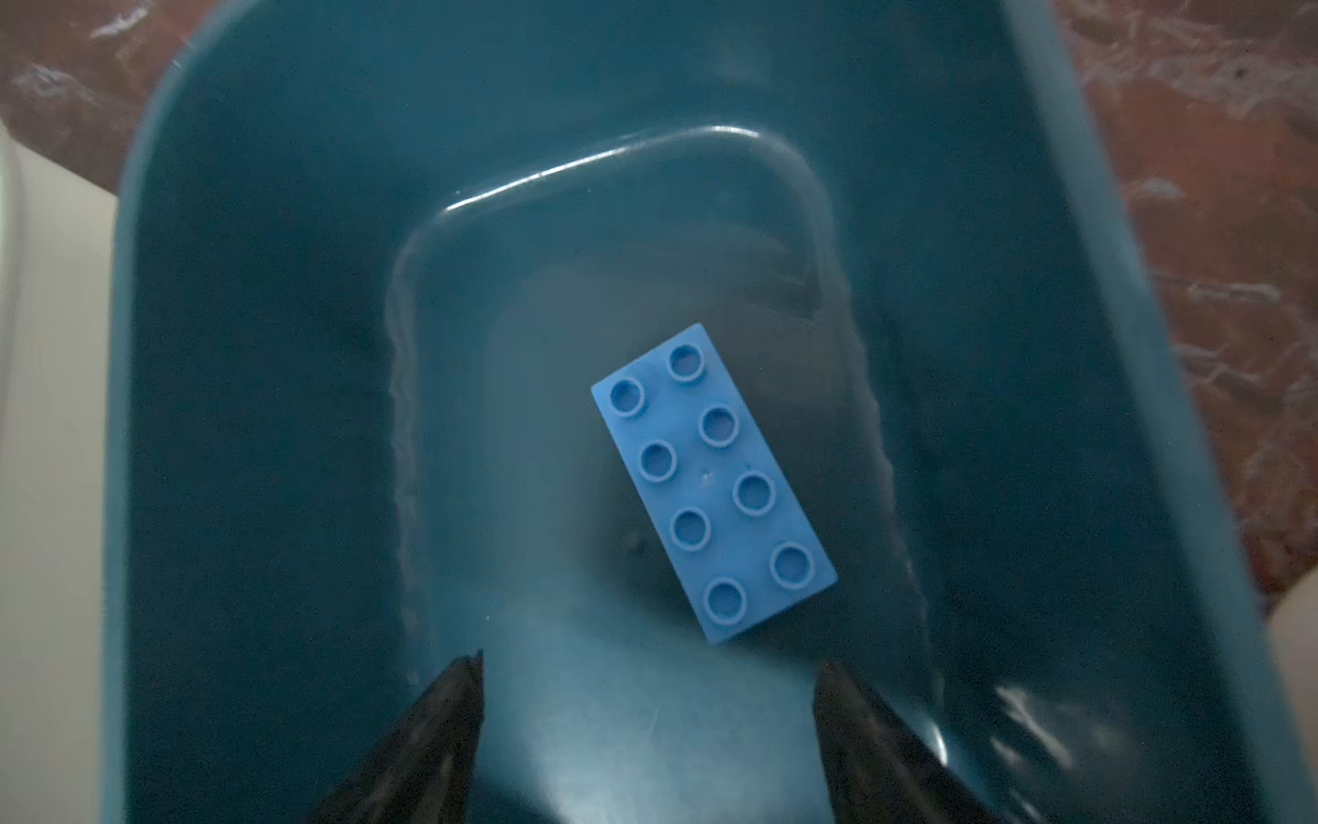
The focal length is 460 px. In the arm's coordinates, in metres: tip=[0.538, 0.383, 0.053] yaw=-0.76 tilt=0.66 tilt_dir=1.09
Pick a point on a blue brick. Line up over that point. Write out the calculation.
Blue brick: at (738, 539)
Going straight down, the gripper lands at: (660, 637)
Offset right in the image ≈ 0.021 m
Offset up in the image ≈ 0.026 m
Image right, in the arm's axes = (cos(yaw), sin(yaw)) = (cos(-0.76), sin(-0.76)) = (0.725, -0.689)
Image up, in the arm's axes = (-sin(yaw), cos(yaw)) = (0.689, 0.725)
Move = offset right × image right + offset up × image up = 0.021 × (0.725, -0.689) + 0.026 × (0.689, 0.725) = (0.033, 0.004) m
New position = tip + move = (0.538, 0.383) + (0.033, 0.004) = (0.571, 0.387) m
Length of the move = √(0.033² + 0.004²) = 0.033 m
Already lined up (within 0.02 m)? 0.033 ≥ 0.02, so no
